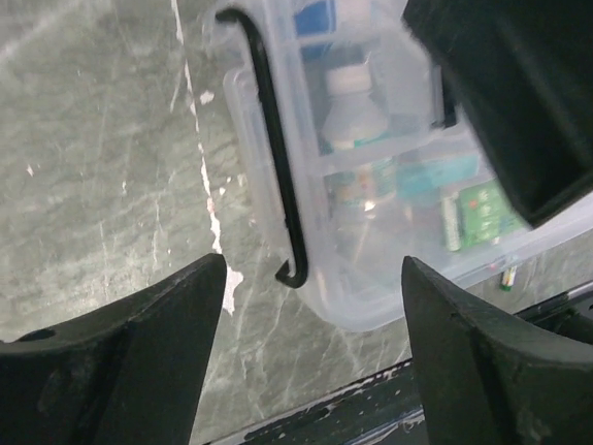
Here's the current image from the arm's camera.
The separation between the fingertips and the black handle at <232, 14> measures 9 cm.
